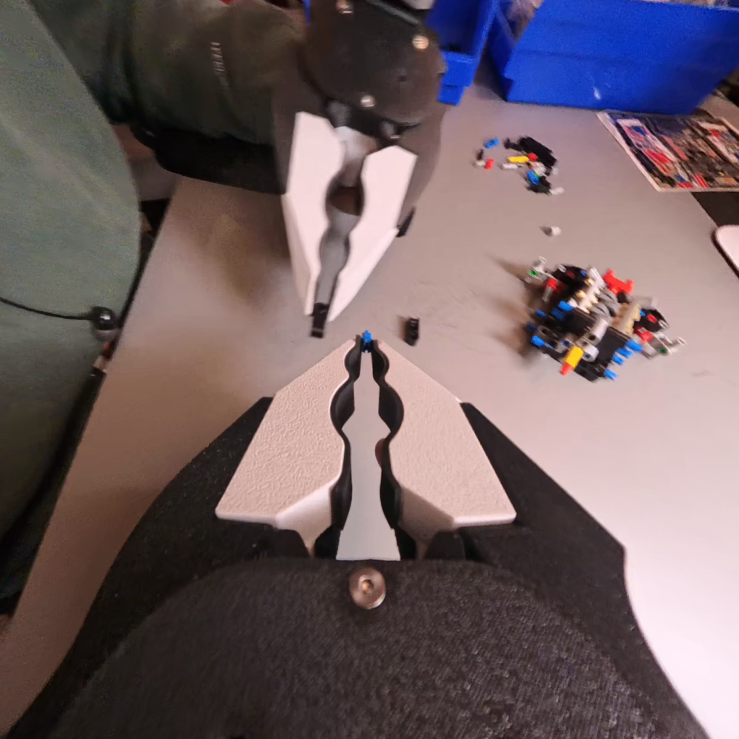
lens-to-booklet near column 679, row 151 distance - 39 cm
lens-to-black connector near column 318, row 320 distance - 18 cm
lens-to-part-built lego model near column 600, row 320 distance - 21 cm
